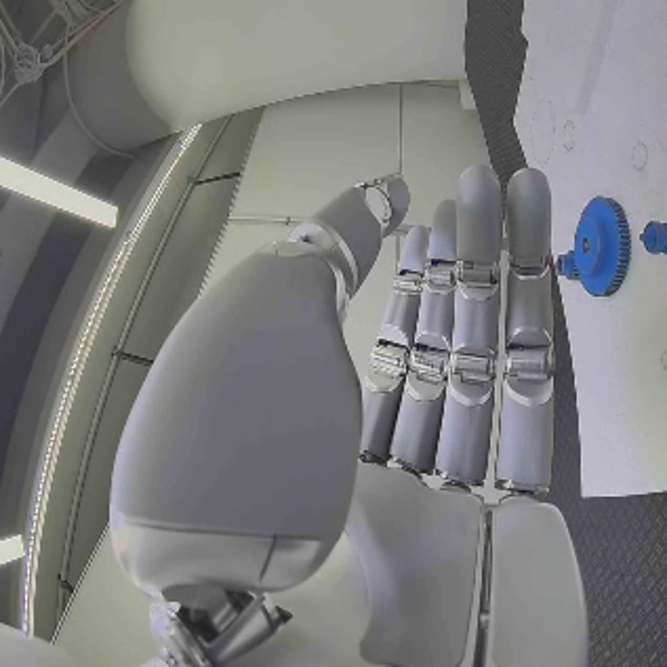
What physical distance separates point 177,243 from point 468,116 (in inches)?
69.44

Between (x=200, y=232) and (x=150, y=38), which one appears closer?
(x=150, y=38)

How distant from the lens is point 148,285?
5.108 feet

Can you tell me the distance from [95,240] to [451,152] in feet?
6.643

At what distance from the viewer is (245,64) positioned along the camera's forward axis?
1.081m

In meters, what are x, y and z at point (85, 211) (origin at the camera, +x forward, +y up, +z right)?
(1.001, 0.432, -1.184)

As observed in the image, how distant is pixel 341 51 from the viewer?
1022 mm

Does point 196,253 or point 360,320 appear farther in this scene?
point 196,253

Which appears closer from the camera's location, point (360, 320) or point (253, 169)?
point (360, 320)

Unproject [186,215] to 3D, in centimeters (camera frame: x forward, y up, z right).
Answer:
(163.3, 59.3, -95.4)

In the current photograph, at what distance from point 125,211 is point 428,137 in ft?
5.747

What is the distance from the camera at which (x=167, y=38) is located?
3.026 ft

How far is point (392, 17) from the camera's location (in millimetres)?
866

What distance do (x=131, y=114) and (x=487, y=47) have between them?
186.9 cm

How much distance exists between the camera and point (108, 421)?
1.390 m

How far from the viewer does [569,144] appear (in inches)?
7.46

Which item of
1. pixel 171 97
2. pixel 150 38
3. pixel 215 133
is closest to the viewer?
pixel 150 38

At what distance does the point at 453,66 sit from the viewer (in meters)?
1.013

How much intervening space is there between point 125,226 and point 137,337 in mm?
533

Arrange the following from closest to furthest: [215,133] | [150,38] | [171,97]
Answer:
[150,38]
[171,97]
[215,133]

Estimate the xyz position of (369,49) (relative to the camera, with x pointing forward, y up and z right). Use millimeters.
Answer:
(1004, 999, 160)

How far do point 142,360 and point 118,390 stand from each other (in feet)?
0.776

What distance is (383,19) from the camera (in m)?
0.880
